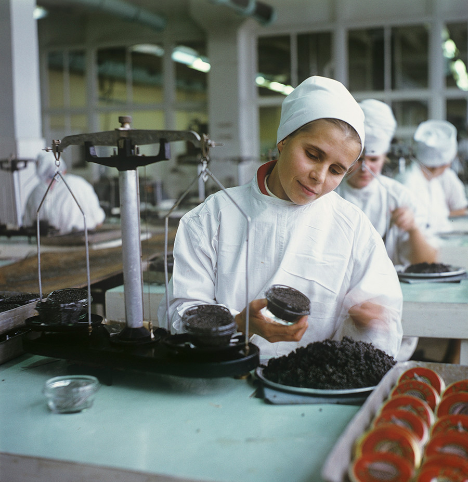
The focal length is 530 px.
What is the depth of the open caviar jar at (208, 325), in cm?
98.1
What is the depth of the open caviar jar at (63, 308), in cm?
114.5
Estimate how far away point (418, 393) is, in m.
0.906
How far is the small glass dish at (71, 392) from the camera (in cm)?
93.7
